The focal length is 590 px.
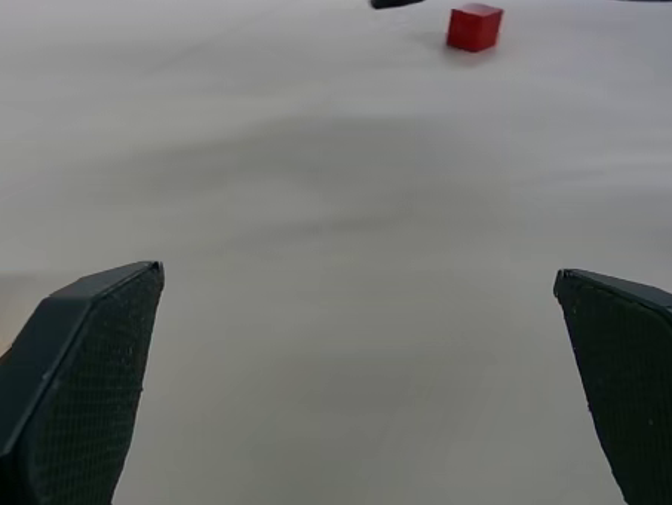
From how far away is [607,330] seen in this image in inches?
3.46

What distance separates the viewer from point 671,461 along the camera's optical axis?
0.234 ft

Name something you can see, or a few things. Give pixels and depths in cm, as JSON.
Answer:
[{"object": "small red cube", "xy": [472, 27], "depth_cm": 48.3}]

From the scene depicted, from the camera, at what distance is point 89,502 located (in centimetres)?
7.0

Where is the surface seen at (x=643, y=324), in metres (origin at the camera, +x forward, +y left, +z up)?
(0.078, -0.041, -0.010)

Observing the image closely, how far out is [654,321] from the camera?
0.249 ft

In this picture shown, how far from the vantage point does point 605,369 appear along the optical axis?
87 mm

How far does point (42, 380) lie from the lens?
61mm

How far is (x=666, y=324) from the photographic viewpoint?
0.074 metres

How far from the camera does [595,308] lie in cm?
9.2

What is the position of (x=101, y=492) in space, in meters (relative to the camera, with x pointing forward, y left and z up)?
(0.073, 0.030, -0.031)
